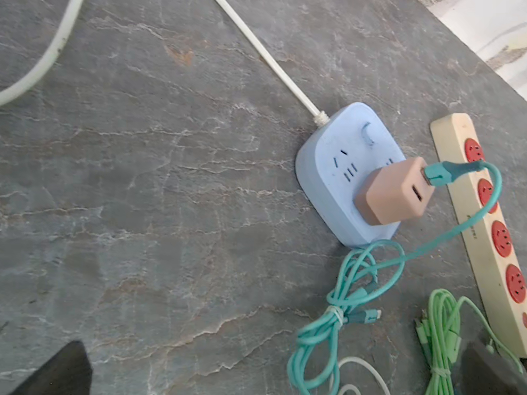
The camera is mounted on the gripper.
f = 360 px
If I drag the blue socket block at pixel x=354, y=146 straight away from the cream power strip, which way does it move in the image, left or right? Left
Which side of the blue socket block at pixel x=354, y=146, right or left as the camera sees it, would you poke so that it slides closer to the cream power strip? Left
